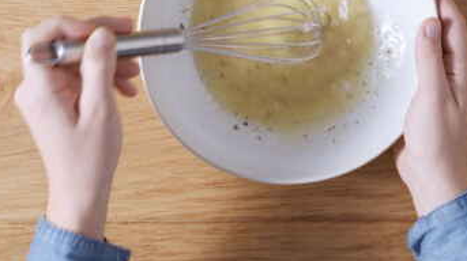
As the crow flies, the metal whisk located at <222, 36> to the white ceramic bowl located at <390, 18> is 0.126m.
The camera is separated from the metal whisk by 0.636m.
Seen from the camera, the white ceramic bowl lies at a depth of 0.653m.
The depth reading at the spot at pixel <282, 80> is 0.654m.
